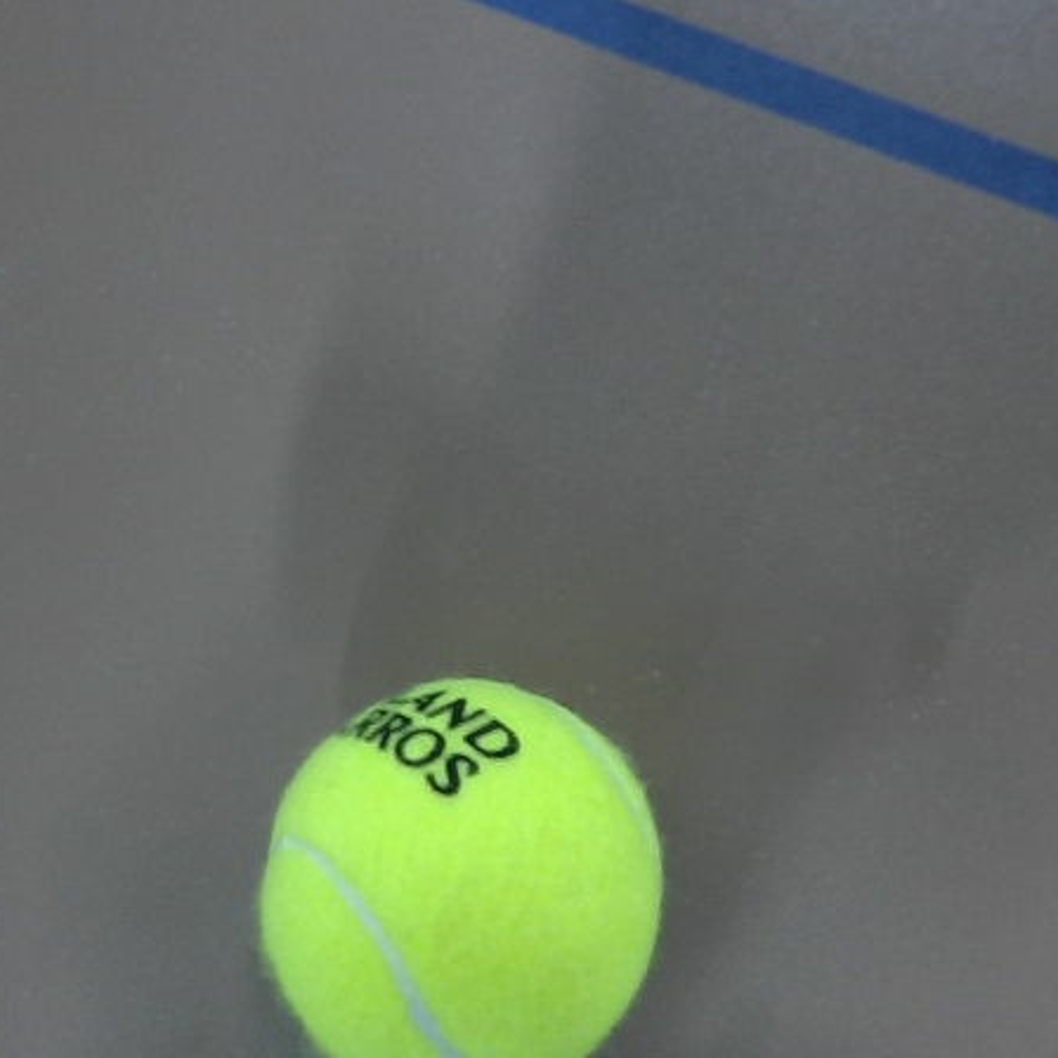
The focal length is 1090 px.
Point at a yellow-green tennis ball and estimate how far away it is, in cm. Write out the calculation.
Location: (464, 886)
Edge pixels: (268, 867), (660, 867)
Size in pixels = 660 - 268 = 392 px
Physical size ~ 6.4 cm
Depth = focal length * physical size / size in pixels = 1090 * 6.4 / 392 = 17.8 cm
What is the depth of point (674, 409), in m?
0.218
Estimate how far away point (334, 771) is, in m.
0.177
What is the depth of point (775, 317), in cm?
21.5
